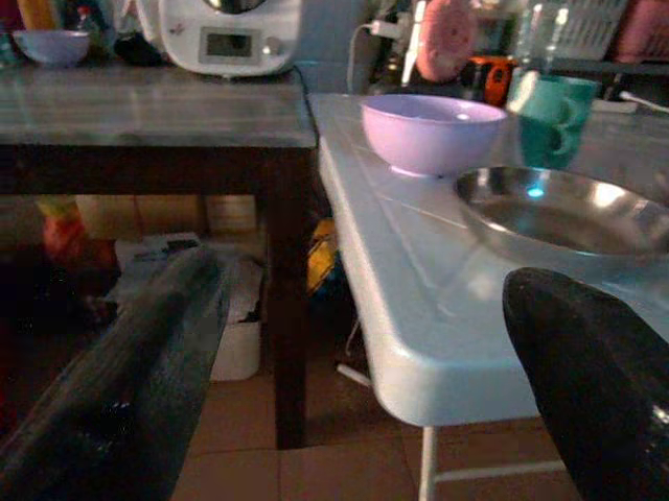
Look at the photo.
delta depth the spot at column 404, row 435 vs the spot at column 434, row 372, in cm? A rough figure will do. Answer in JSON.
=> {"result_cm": 80}
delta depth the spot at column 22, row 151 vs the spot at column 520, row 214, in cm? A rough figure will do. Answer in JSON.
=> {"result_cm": 18}
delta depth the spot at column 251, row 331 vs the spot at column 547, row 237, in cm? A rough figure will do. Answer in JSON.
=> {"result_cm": 72}
